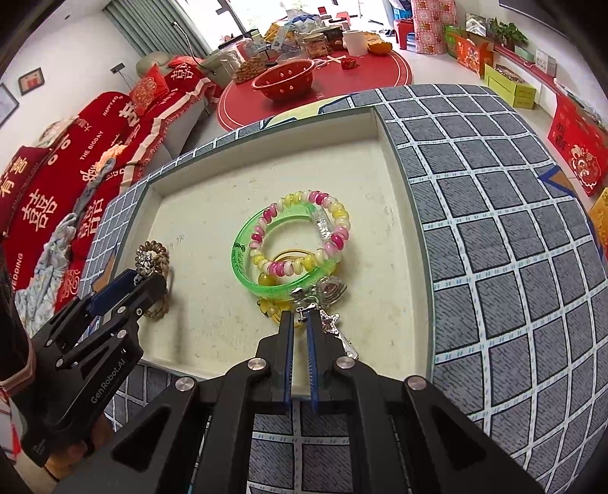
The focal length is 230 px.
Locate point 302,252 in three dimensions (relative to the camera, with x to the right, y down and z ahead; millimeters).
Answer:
(3, -5, 164)

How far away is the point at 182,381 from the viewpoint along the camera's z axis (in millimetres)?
65

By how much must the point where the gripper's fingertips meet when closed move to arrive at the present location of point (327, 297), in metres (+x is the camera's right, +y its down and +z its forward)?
(0.016, -0.014, 0.007)

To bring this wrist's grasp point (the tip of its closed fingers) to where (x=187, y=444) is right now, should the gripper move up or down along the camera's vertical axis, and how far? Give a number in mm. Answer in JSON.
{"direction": "down", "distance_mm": 17}

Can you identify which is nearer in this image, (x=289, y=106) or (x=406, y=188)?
(x=406, y=188)

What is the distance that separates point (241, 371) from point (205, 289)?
12.4cm

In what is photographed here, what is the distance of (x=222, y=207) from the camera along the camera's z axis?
0.22m

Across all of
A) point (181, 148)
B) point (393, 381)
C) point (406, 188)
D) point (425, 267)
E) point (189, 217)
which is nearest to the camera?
point (393, 381)

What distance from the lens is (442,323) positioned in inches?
4.52

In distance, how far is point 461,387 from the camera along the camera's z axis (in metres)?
0.10

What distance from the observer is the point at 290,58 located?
69.1 centimetres

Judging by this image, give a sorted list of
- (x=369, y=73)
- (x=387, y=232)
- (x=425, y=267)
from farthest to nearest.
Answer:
(x=369, y=73), (x=387, y=232), (x=425, y=267)

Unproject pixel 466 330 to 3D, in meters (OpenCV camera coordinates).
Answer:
(0.100, 0.042, 0.107)

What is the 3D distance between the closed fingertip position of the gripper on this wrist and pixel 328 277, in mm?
32

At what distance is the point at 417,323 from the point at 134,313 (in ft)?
0.59

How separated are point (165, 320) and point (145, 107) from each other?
212.5 cm

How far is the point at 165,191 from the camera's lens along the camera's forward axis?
0.27m

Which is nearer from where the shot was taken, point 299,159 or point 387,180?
point 387,180

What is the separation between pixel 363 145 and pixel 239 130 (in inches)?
7.43

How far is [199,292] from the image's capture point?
0.18m

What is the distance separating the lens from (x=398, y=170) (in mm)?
137

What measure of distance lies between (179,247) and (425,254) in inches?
8.57

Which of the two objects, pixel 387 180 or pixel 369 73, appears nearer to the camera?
pixel 387 180

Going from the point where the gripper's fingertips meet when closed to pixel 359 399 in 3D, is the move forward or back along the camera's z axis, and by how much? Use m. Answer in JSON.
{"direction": "back", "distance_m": 0.069}

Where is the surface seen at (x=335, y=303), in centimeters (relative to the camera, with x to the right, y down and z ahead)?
(2.4, 2.7, 14.3)

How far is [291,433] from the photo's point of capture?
4.62 inches

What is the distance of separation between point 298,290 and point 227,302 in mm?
68
